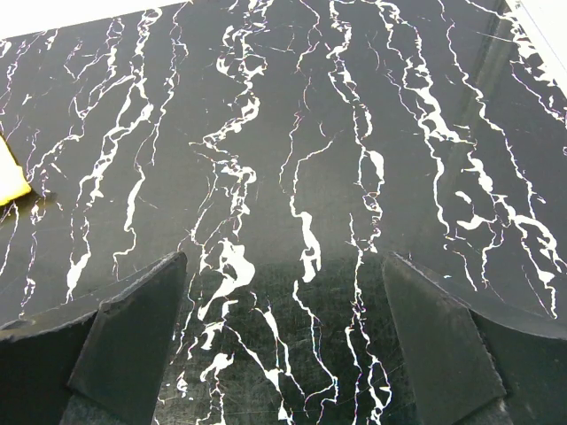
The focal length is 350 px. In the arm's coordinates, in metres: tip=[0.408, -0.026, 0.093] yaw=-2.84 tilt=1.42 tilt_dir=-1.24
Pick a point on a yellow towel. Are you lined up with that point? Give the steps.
Yellow towel: at (14, 186)
Where the gripper would land if it went straight down: (305, 314)
Offset right in the image ≈ -0.256 m
Offset up in the image ≈ 0.123 m
Image right, in the arm's axes = (cos(yaw), sin(yaw)) = (cos(-2.84), sin(-2.84)) = (-0.955, -0.297)
Image up, in the arm's axes = (-sin(yaw), cos(yaw)) = (0.297, -0.955)
Move = offset right × image right + offset up × image up = -0.256 × (-0.955, -0.297) + 0.123 × (0.297, -0.955) = (0.281, -0.041) m
Target = tip + move = (0.408, -0.026) + (0.281, -0.041) = (0.689, -0.067) m
Distance to move = √(0.281² + (-0.041)²) = 0.284 m
Lined up (within 0.02 m)? 0.284 ≥ 0.02, so no
